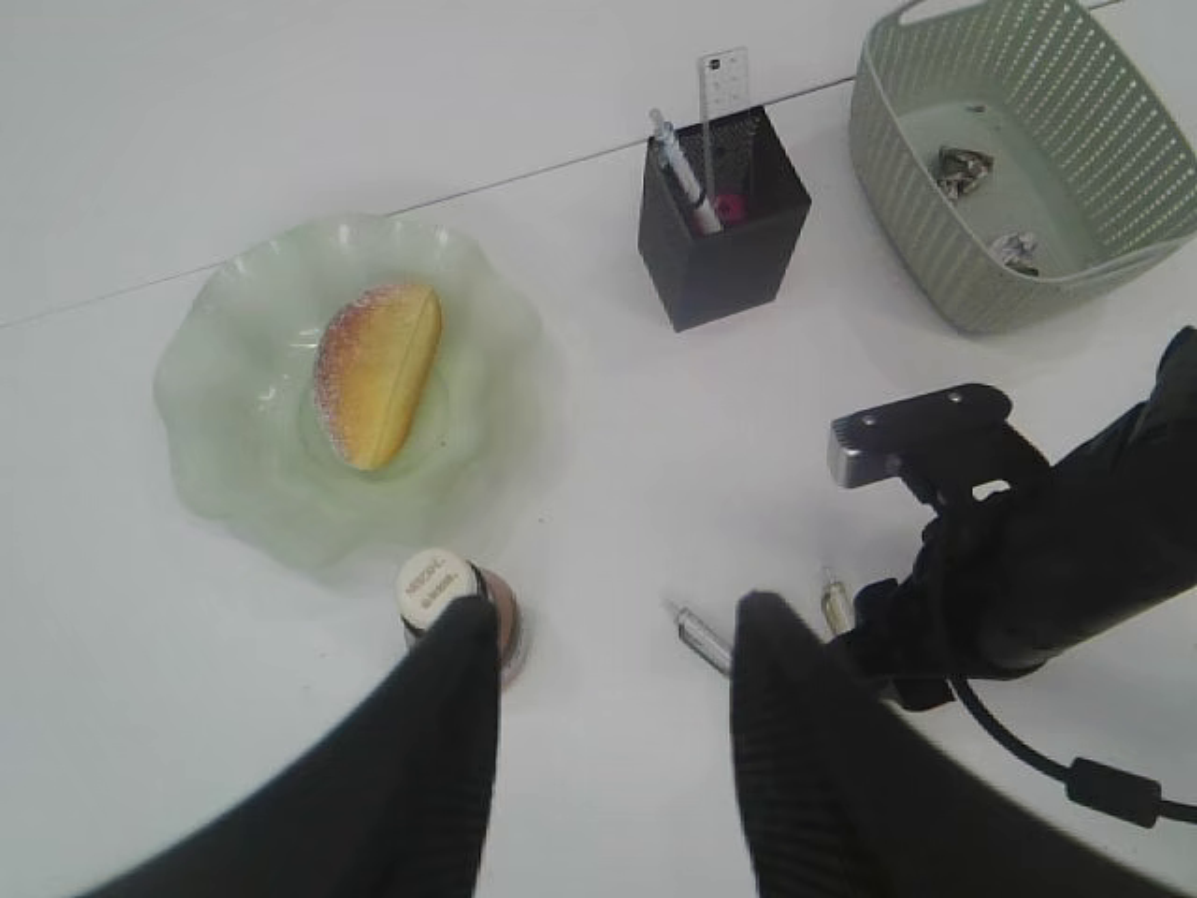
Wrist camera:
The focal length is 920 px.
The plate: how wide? 216 millimeters.
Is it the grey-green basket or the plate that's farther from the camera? The grey-green basket.
